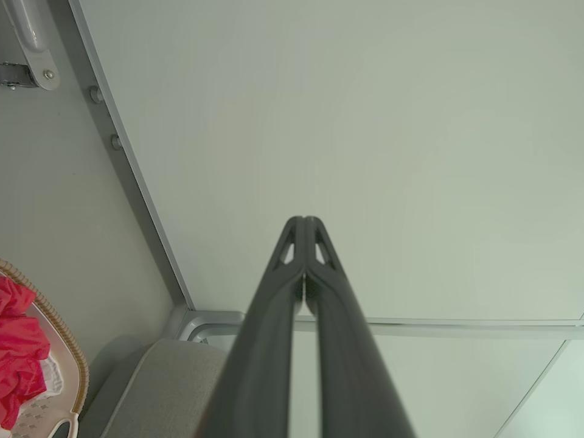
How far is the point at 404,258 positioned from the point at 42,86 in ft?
2.583

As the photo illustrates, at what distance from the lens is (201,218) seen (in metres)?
0.727

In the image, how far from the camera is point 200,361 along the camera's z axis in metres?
0.665

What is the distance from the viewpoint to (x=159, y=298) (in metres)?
0.871

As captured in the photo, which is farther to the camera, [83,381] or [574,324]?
[574,324]

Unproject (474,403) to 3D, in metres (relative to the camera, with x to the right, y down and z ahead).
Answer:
(0.626, 0.633, 0.998)

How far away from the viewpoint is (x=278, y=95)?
1.796ft

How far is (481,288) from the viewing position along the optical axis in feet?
2.398

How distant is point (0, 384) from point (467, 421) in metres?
1.362

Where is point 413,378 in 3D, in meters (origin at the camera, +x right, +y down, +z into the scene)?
(0.396, 0.515, 0.957)

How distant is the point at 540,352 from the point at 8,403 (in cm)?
118.1

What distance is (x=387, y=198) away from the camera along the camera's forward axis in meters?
0.637

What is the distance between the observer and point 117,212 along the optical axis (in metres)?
0.704

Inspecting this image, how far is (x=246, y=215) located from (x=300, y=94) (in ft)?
1.001

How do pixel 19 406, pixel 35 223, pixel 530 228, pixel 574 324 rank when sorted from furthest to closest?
pixel 574 324
pixel 530 228
pixel 35 223
pixel 19 406

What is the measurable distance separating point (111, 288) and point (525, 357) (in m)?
1.133

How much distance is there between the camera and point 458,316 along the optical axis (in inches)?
31.55

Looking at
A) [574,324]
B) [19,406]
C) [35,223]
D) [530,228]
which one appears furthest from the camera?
[574,324]

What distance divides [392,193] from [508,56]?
30.5 centimetres

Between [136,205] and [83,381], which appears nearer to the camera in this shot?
[83,381]

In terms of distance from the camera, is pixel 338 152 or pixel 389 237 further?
pixel 389 237

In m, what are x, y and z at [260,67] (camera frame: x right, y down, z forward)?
(-0.057, -0.273, 0.523)

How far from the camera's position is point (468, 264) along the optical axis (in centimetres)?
69.6
